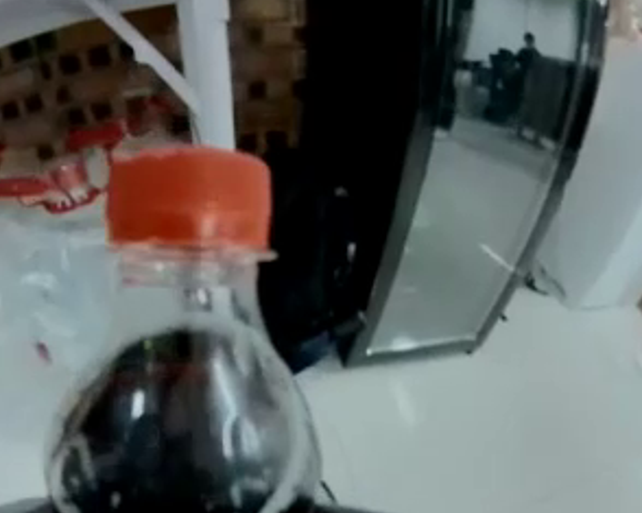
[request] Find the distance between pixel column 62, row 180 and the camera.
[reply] around 0.312 meters
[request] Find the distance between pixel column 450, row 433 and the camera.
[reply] around 0.659 meters
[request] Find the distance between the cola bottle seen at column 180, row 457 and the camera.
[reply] around 0.042 meters
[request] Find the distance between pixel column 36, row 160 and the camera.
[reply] around 0.602 meters
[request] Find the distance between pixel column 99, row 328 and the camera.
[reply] around 0.331 meters
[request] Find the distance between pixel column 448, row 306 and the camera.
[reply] around 0.715 meters
